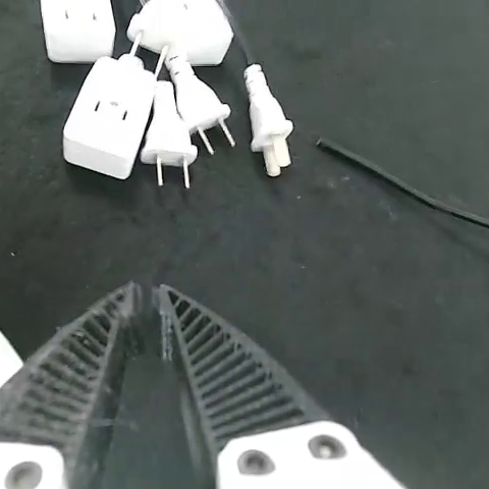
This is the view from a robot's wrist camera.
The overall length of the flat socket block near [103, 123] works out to 2.2 inches.
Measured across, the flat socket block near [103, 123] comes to 1.2 inches.
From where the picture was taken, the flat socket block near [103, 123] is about 7.5 inches away.
